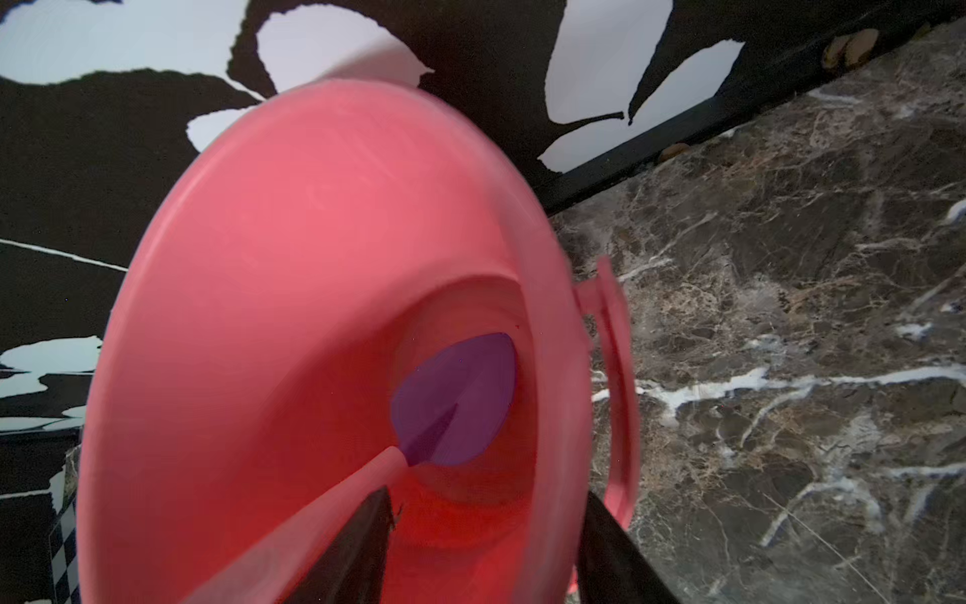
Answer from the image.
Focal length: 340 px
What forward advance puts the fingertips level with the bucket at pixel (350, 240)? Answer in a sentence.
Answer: Projected onto the approach axis, the distance from the fingertips to the bucket at pixel (350, 240) comes to 10.9 centimeters.
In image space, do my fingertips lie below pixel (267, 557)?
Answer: No.
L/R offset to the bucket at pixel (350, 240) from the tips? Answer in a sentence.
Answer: The side offset from the fingertips to the bucket at pixel (350, 240) works out to 6.8 centimeters left.
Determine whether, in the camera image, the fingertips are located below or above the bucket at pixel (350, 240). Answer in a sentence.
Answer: In the camera image, the fingertips are below the bucket at pixel (350, 240).
